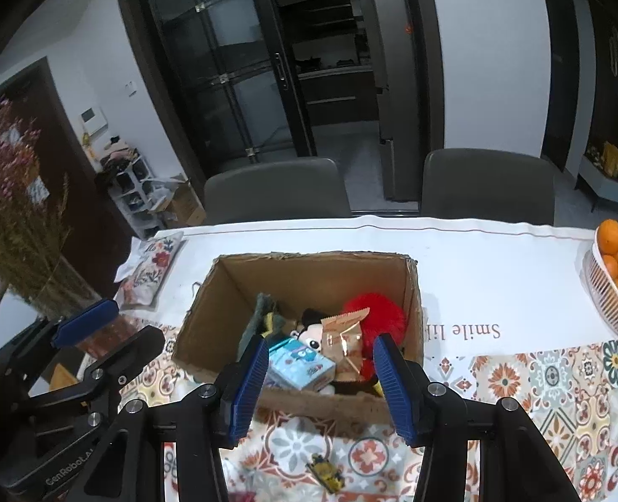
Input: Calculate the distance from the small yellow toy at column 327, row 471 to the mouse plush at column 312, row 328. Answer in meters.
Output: 0.177 metres.
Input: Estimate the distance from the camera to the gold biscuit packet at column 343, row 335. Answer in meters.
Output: 0.254 metres.
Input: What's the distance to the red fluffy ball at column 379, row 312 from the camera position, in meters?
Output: 0.272 metres.
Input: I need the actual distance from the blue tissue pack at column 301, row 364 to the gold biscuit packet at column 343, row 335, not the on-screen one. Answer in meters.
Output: 0.053 metres.
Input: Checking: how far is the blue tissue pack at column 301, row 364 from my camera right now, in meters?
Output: 0.246 metres.
